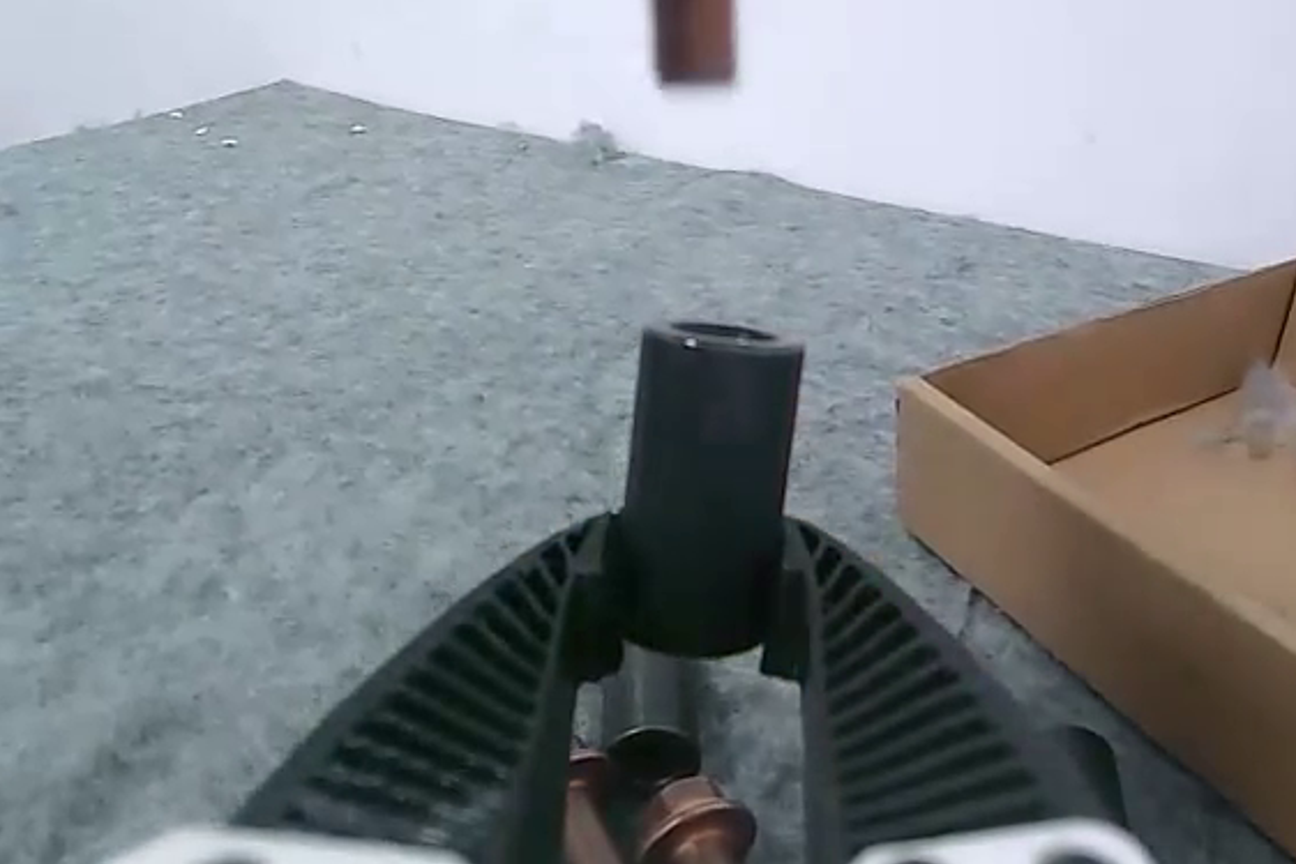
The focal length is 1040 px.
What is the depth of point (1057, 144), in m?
0.470
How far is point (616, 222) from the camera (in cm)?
47.6
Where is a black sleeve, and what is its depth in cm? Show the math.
Position in the image: (709, 468)
Edges: (629, 482), (785, 499)
Apparent size = √((785 - 629)² + (499 - 482)²) = 157 px
Real size ≈ 1.9 cm
Distance from the camera = focal length × real size / apparent size = 1040 × 1.9 / 157 = 12.6 cm
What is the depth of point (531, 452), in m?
0.318
